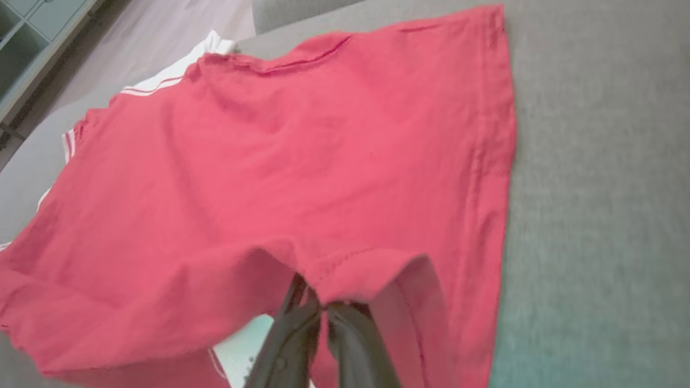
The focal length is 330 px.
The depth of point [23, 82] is 161.4 cm.
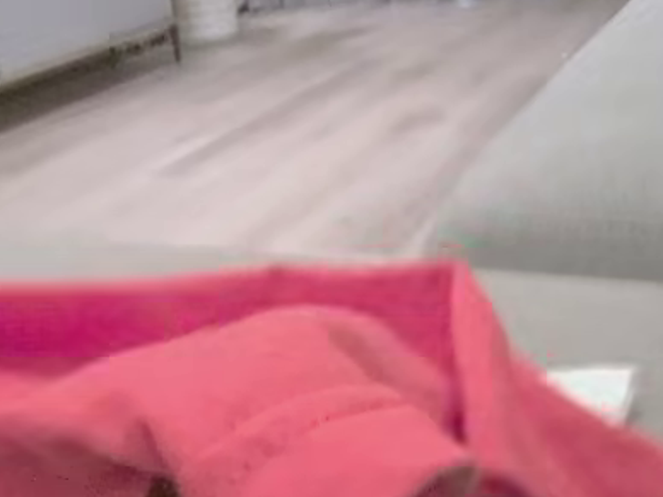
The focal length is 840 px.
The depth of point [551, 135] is 70.3 cm.
